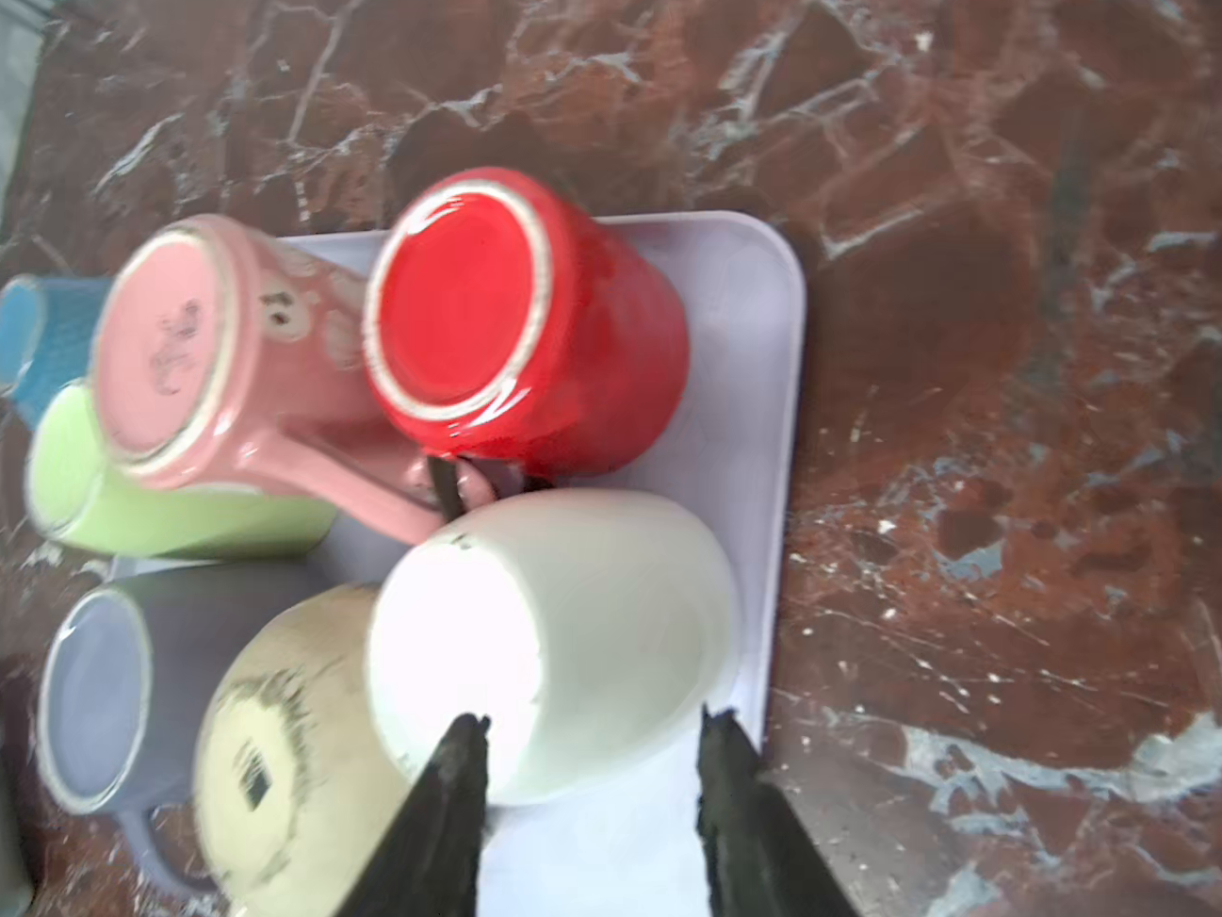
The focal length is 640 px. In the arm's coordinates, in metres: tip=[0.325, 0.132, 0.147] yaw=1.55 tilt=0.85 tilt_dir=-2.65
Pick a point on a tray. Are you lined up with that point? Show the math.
Tray: at (592, 862)
Where the gripper would land, going straight down: (770, 640)
Error right in the picture ≈ -0.070 m
Error up in the picture ≈ -0.074 m
Picture right, in the arm's axes = (cos(yaw), sin(yaw)) = (cos(1.55), sin(1.55)) = (0.021, 1.000)
Picture up, in the arm's axes = (-sin(yaw), cos(yaw)) = (-1.000, 0.021)
Move = error right × picture right + error up × picture up = -0.070 × (0.021, 1.000) + (-0.074) × (-1.000, 0.021) = (0.073, -0.072) m
Target = tip + move = (0.325, 0.132) + (0.073, -0.072) = (0.398, 0.060) m
Length of the move = √(0.073² + (-0.072)²) = 0.103 m
Lined up (within 0.02 m)? 0.103 ≥ 0.02, so no
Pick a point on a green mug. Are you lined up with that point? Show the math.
Green mug: at (89, 505)
Where the gripper would land, going straight down: (770, 640)
Error right in the picture ≈ -0.224 m
Error up in the picture ≈ 0.041 m
Picture right, in the arm's axes = (cos(yaw), sin(yaw)) = (cos(1.55), sin(1.55)) = (0.021, 1.000)
Picture up, in the arm's axes = (-sin(yaw), cos(yaw)) = (-1.000, 0.021)
Move = error right × picture right + error up × picture up = -0.224 × (0.021, 1.000) + 0.041 × (-1.000, 0.021) = (-0.046, -0.223) m
Target = tip + move = (0.325, 0.132) + (-0.046, -0.223) = (0.279, -0.091) m
Length of the move = √((-0.046)² + (-0.223)²) = 0.228 m
Lined up (within 0.02 m)? 0.228 ≥ 0.02, so no
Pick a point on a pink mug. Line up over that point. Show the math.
Pink mug: at (234, 400)
Where the gripper would land, going straight down: (770, 640)
Error right in the picture ≈ -0.126 m
Error up in the picture ≈ 0.066 m
Picture right, in the arm's axes = (cos(yaw), sin(yaw)) = (cos(1.55), sin(1.55)) = (0.021, 1.000)
Picture up, in the arm's axes = (-sin(yaw), cos(yaw)) = (-1.000, 0.021)
Move = error right × picture right + error up × picture up = -0.126 × (0.021, 1.000) + 0.066 × (-1.000, 0.021) = (-0.069, -0.125) m
Target = tip + move = (0.325, 0.132) + (-0.069, -0.125) = (0.256, 0.007) m
Length of the move = √((-0.069)² + (-0.125)²) = 0.143 m
Lined up already (within 0.02 m)? 0.143 ≥ 0.02, so no
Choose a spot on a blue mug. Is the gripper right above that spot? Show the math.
Blue mug: at (45, 309)
Where the gripper would land, going straight down: (770, 640)
Error right in the picture ≈ -0.282 m
Error up in the picture ≈ 0.123 m
Picture right, in the arm's axes = (cos(yaw), sin(yaw)) = (cos(1.55), sin(1.55)) = (0.021, 1.000)
Picture up, in the arm's axes = (-sin(yaw), cos(yaw)) = (-1.000, 0.021)
Move = error right × picture right + error up × picture up = -0.282 × (0.021, 1.000) + 0.123 × (-1.000, 0.021) = (-0.129, -0.279) m
Target = tip + move = (0.325, 0.132) + (-0.129, -0.279) = (0.196, -0.147) m
Length of the move = √((-0.129)² + (-0.279)²) = 0.307 m
Lined up (within 0.02 m)? 0.307 ≥ 0.02, so no
